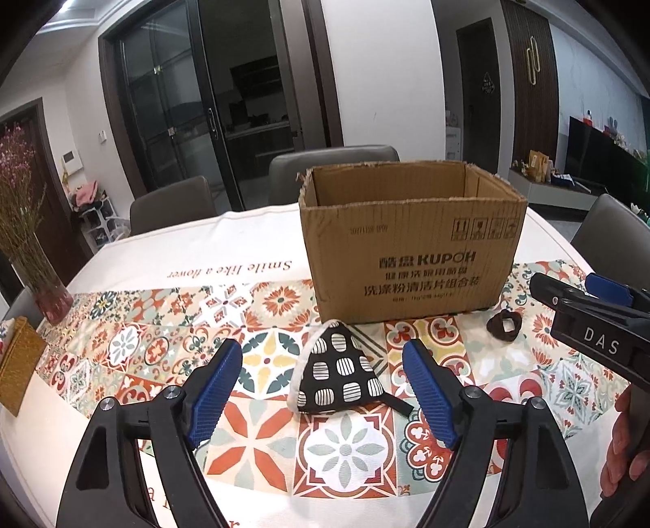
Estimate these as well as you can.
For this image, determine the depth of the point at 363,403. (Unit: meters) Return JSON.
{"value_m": 0.20}
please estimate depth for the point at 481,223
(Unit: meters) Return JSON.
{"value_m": 0.20}
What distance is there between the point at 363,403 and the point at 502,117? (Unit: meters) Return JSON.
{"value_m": 2.91}
